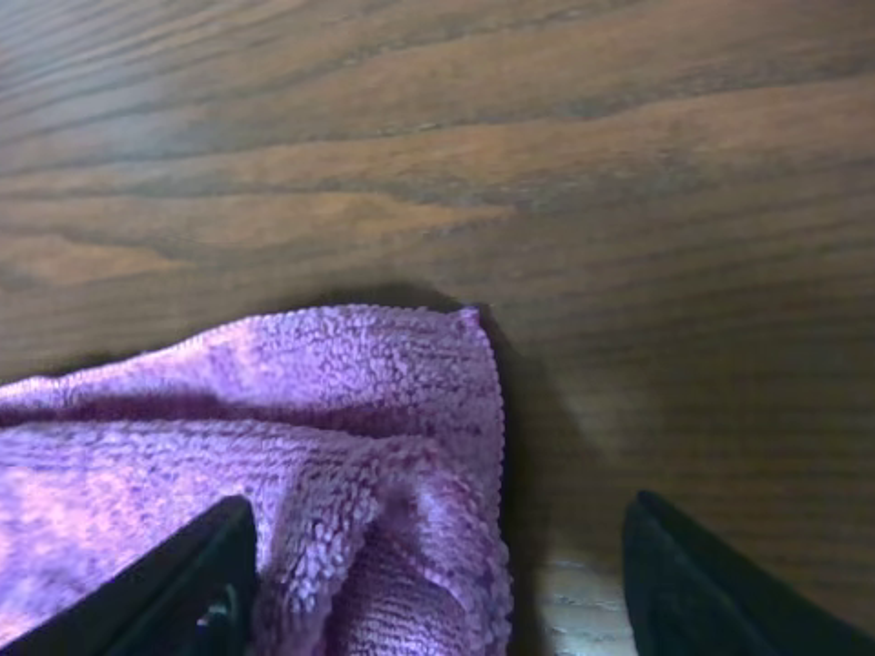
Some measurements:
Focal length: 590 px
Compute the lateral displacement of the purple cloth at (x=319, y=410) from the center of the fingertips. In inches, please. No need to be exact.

Left by 1 inch.

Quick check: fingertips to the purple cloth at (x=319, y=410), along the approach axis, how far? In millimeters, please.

About 34 millimeters.

